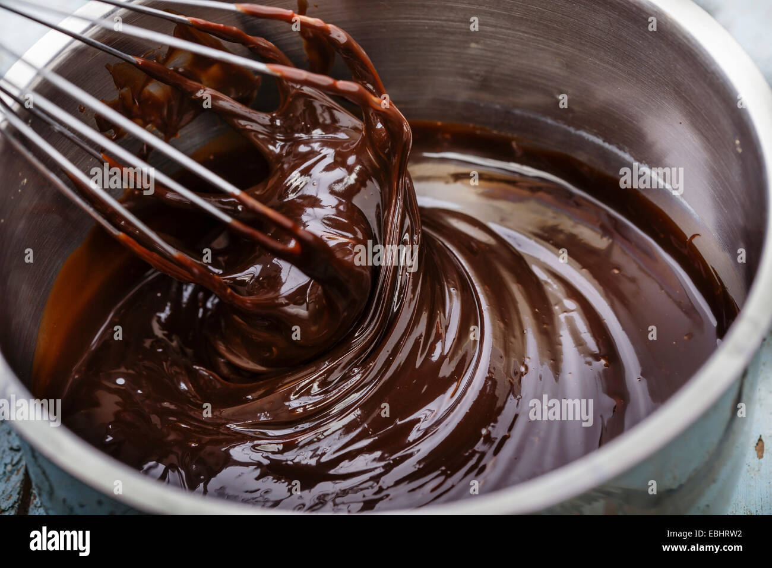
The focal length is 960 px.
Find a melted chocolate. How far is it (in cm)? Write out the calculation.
Position in the image: (370, 331)
Endpoints: (46, 321), (726, 299)
Apparent size = sqrt((726 - 46)^2 + (321 - 299)^2) = 680 px
Physical size: about 16.5 cm
Distance from the camera = focal length * physical size / apparent size = 960 * 16.5 / 680 = 23.3 cm
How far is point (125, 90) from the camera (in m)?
0.238
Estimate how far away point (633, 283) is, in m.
0.244
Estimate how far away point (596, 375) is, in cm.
22.7
